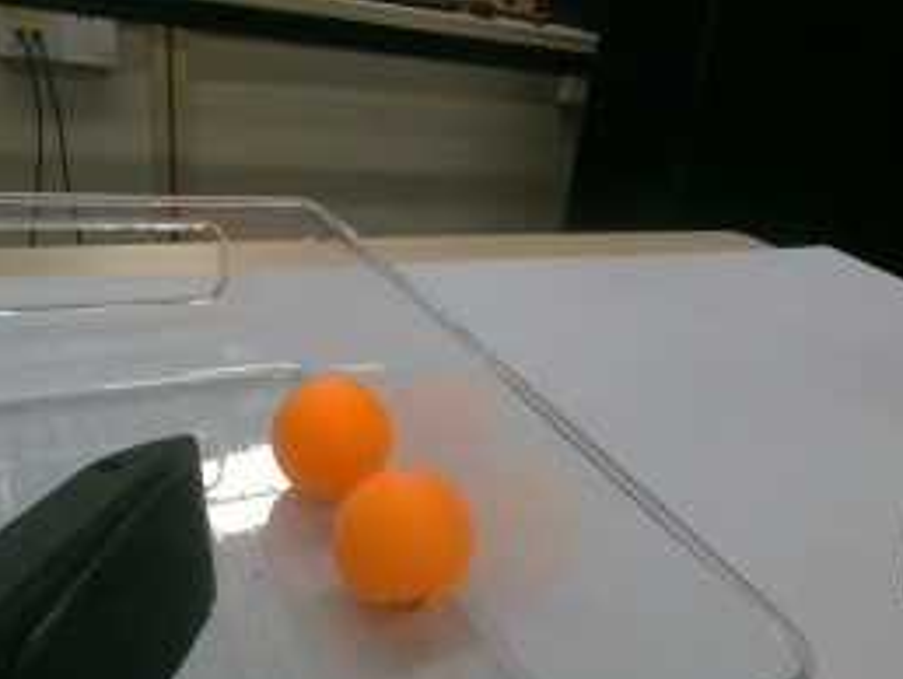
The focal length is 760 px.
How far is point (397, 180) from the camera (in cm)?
166.3
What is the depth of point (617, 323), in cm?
45.7
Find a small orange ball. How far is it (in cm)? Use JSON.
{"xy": [404, 523], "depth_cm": 20.7}
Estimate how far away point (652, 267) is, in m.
0.56
